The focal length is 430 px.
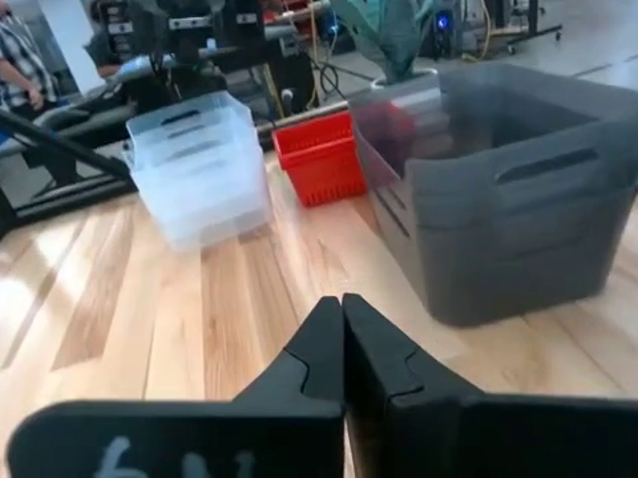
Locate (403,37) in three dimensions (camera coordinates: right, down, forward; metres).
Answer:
(0.110, -0.266, 0.577)

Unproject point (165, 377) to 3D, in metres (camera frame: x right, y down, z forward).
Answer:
(-0.116, 0.105, 0.318)

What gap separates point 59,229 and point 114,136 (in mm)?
643

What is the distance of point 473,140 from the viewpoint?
0.428m

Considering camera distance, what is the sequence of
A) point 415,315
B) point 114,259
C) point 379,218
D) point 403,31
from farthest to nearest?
point 403,31 → point 114,259 → point 379,218 → point 415,315

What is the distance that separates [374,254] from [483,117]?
16.8 cm

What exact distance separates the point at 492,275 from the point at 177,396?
0.230m

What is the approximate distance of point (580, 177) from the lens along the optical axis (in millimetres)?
249

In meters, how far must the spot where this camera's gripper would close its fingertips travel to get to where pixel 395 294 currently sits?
0.250

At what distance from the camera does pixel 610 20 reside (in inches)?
171.69

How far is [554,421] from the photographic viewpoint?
0.116 feet

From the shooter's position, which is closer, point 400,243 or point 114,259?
point 400,243

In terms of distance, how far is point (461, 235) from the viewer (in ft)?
0.867

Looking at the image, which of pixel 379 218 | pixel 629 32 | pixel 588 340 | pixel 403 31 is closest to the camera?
pixel 588 340

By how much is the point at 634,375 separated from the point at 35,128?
0.804 metres

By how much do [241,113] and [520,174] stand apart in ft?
1.228

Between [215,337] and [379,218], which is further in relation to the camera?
[379,218]

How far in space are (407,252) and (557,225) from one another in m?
0.099

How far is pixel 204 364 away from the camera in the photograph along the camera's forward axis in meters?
0.323

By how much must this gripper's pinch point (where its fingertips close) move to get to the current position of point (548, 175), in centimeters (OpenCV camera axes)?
(12.3, -5.4, 13.6)

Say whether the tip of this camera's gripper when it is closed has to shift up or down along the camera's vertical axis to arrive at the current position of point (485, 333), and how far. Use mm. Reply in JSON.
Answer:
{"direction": "down", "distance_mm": 46}

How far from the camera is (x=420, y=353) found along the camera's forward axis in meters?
0.075

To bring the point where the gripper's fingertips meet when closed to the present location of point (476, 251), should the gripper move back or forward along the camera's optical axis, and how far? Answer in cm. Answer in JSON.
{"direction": "forward", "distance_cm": 16.2}

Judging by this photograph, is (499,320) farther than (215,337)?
No

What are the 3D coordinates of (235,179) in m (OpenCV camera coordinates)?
(-0.091, -0.064, 0.465)

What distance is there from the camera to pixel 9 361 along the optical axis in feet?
1.211

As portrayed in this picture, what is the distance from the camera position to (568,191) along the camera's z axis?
9.92 inches
